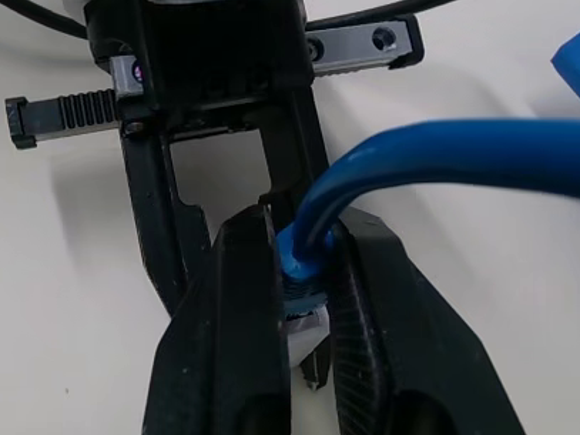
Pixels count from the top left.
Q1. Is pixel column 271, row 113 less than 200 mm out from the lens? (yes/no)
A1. Yes

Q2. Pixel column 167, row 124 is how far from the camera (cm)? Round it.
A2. It's about 12 cm away.

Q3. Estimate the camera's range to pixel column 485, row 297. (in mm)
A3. I'd say 175 mm.

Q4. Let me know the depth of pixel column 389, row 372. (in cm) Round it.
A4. It's roughly 6 cm from the lens.

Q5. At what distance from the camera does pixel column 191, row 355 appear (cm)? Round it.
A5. Around 6 cm.

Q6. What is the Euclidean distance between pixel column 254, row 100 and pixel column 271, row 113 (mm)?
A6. My estimate is 10 mm.

